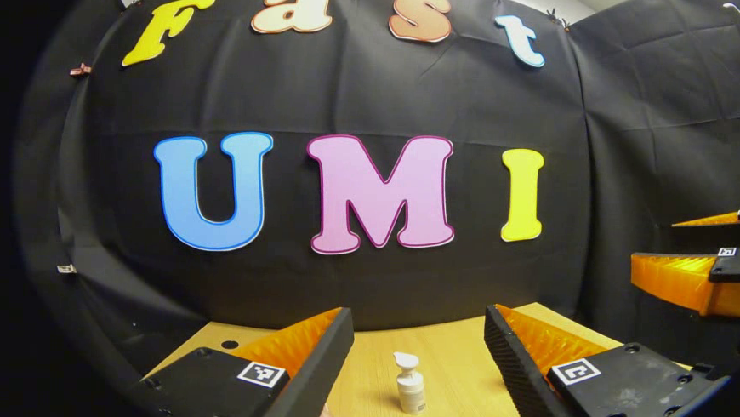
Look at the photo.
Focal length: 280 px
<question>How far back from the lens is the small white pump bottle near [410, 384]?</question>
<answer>36.0 cm</answer>
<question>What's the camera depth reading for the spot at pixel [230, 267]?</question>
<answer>66.0 cm</answer>
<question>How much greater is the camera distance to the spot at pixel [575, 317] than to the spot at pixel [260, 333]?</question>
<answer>14.3 cm</answer>
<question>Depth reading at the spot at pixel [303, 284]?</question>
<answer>69.0 cm</answer>
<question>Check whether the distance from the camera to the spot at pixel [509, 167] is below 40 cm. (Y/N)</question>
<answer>N</answer>
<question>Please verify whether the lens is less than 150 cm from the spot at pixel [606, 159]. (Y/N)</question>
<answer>Y</answer>
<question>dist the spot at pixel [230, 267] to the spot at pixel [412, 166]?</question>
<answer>57.9 cm</answer>
